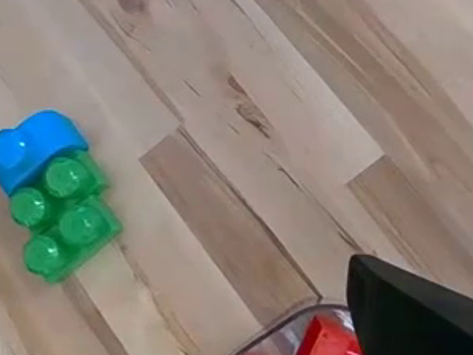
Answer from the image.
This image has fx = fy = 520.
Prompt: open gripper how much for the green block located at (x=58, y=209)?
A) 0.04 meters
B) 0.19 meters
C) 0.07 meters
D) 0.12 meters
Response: C) 0.07 meters

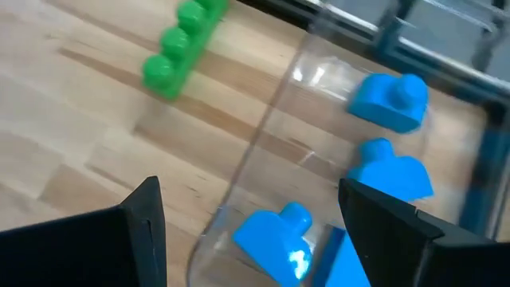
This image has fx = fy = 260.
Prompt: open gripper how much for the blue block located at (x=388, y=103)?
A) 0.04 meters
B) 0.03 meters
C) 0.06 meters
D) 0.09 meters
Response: C) 0.06 meters

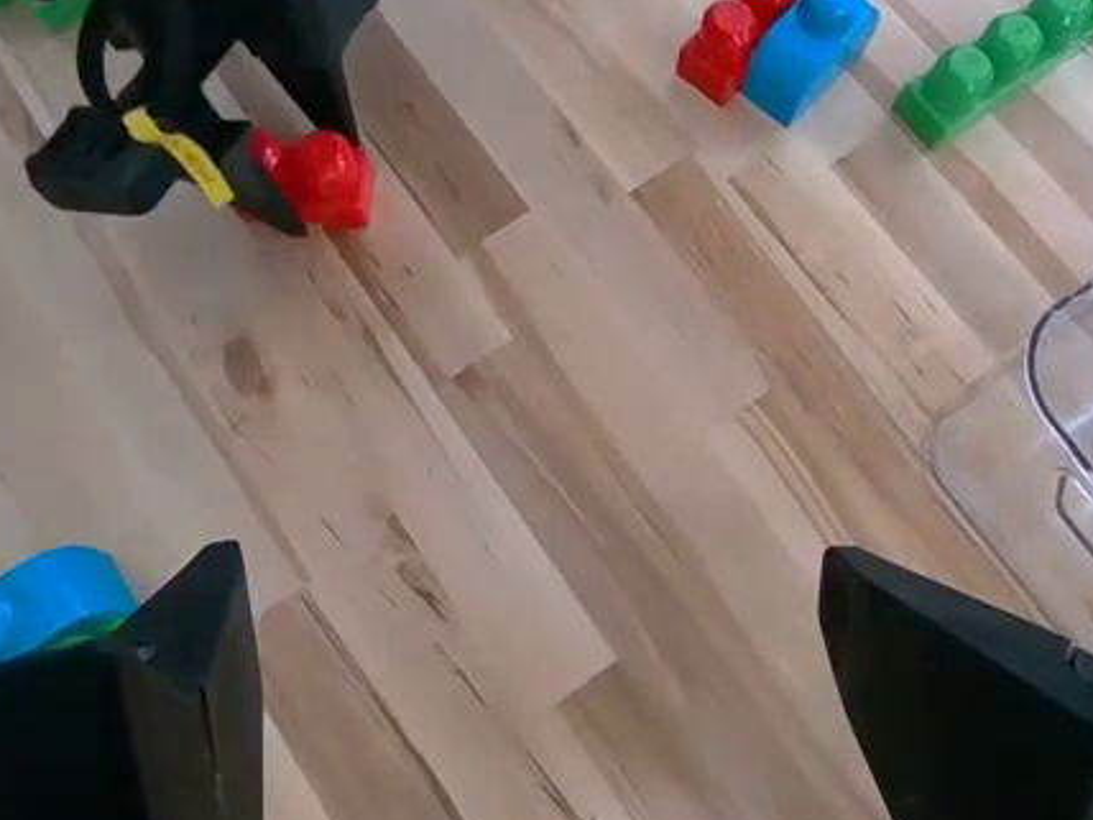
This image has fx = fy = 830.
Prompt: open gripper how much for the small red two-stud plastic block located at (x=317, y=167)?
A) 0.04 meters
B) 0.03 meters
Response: A) 0.04 meters

